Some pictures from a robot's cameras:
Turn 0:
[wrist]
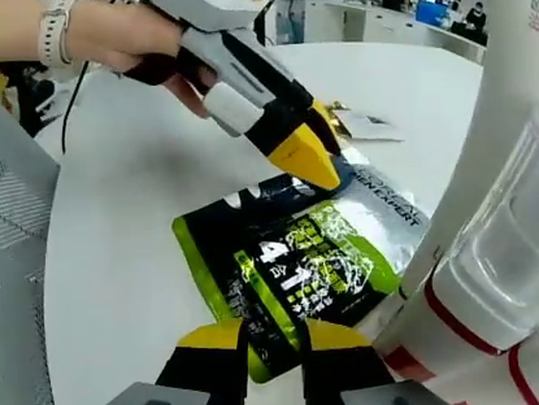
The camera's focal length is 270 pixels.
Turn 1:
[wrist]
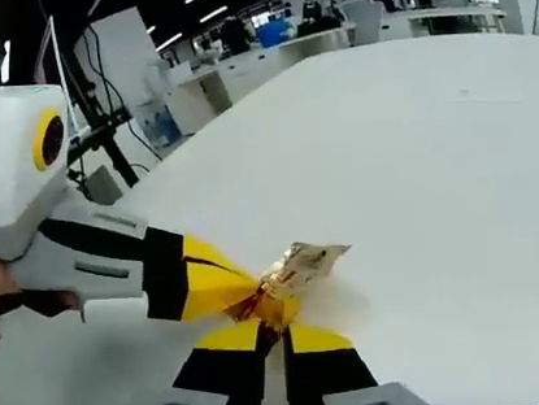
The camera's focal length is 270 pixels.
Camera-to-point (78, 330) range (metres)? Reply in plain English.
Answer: It's 0.188 meters away.
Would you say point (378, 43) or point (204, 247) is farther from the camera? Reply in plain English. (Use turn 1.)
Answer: Point (378, 43), I'd say.
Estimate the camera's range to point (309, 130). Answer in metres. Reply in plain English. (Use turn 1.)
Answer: About 0.323 meters from the camera.
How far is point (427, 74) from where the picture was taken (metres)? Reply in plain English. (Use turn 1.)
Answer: Close to 0.347 meters.
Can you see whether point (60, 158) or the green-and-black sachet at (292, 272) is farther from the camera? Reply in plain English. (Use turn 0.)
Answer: Looks like point (60, 158).
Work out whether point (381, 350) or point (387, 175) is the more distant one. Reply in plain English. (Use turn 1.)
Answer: Farther: point (387, 175)
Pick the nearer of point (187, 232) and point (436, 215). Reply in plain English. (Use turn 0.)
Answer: That would be point (436, 215).
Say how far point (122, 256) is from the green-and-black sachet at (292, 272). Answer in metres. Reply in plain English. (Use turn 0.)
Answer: Looks like 0.106 meters.
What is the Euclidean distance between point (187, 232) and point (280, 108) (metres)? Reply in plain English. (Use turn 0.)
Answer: Approximately 0.094 meters.
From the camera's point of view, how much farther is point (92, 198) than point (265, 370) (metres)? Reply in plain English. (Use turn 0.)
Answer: Just about 0.088 meters.
